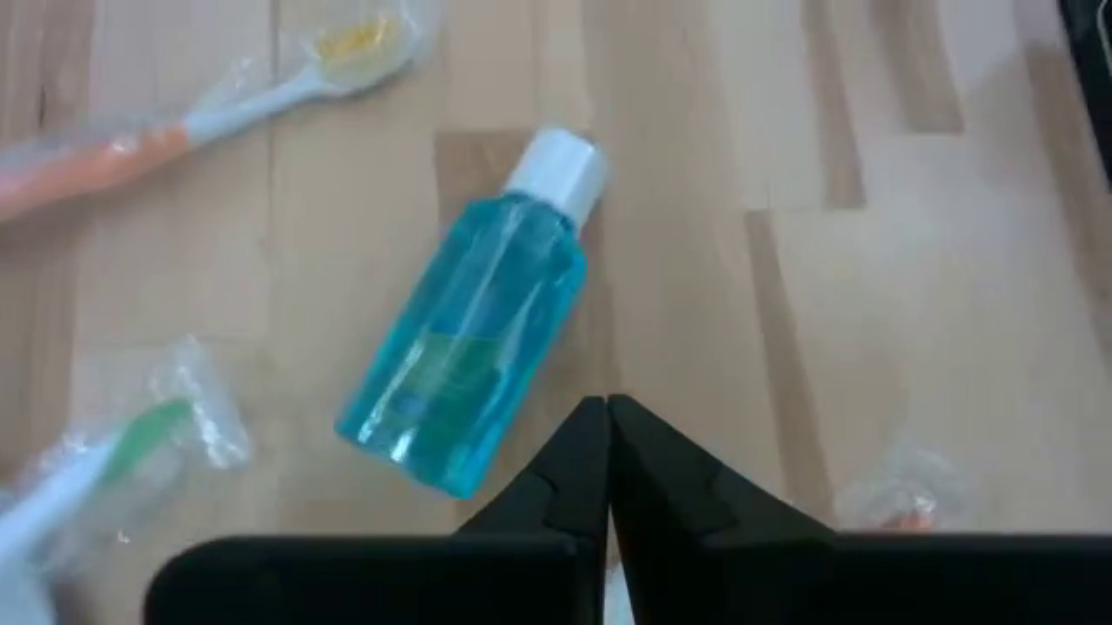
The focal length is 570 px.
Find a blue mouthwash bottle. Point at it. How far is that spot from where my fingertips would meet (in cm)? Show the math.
Where the fingertips would meet: pixel (611, 416), depth ≈ 11.0 cm
Blue mouthwash bottle: pixel (469, 341), depth ≈ 13.0 cm
Ahead = object depth - fingertip depth = 13.0 - 11.0 = 2.0 cm
Right of the fingertips ≈ -3.1 cm
Down from the fingertips ≈ -1.4 cm
Total distance = √(ahead² + right² + down²) = √(2.0² + (-3.1)² + (-1.4)²) = 3.9 cm
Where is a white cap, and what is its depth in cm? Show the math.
Position in the image: (562, 172)
Opposite edges: (525, 153), (599, 195)
Apparent span = √((599 - 525)² + (195 - 153)²) = 85 px
Real span ≈ 2.2 cm
Distance = focal length × real span / apparent span = 570 × 2.2 / 85 = 14.8 cm
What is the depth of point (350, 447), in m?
0.14
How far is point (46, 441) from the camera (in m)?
0.13
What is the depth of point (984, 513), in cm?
16.4
